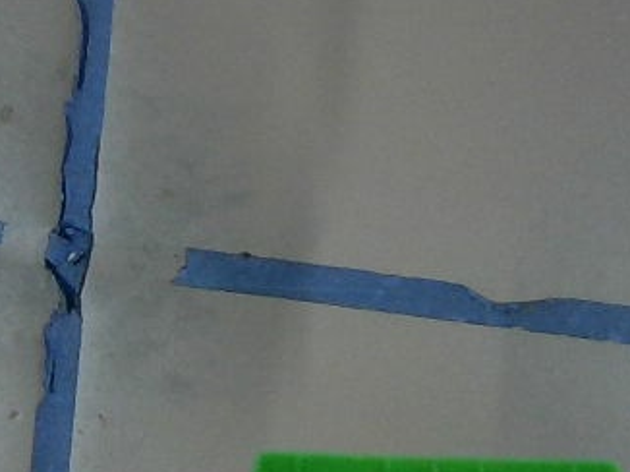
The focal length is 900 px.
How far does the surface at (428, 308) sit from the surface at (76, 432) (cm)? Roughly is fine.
about 10 cm
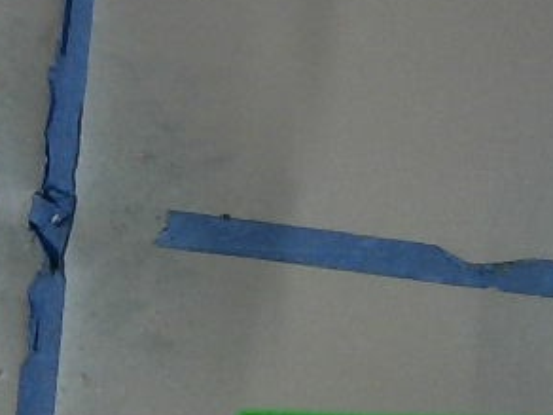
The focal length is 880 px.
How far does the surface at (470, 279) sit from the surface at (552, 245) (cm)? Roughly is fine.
about 2 cm
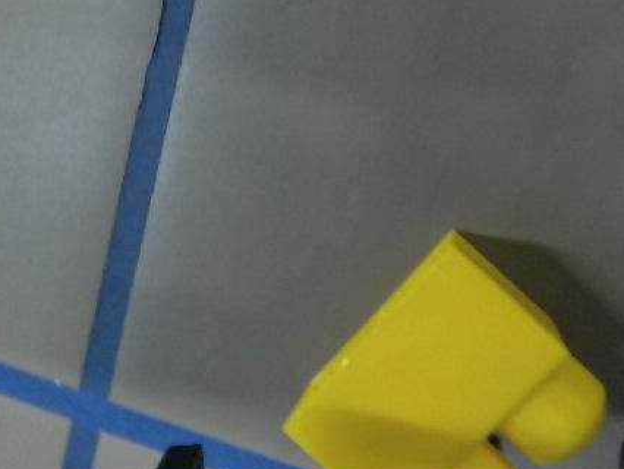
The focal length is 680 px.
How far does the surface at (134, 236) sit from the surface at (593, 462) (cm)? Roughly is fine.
about 15 cm
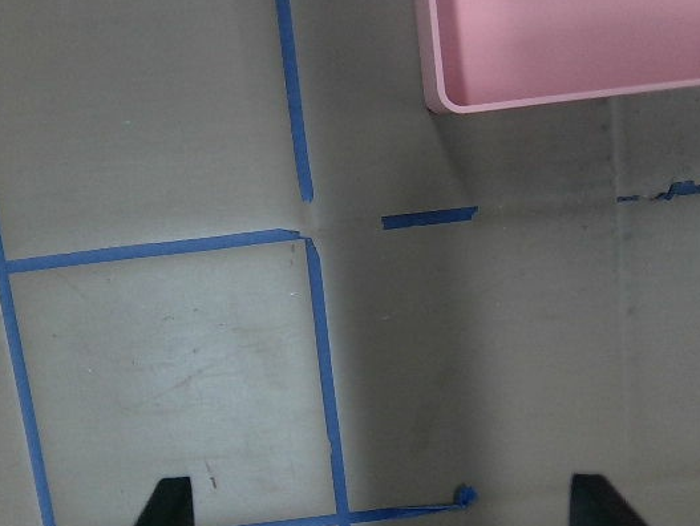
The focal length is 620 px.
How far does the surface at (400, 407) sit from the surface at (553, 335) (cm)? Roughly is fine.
about 14 cm
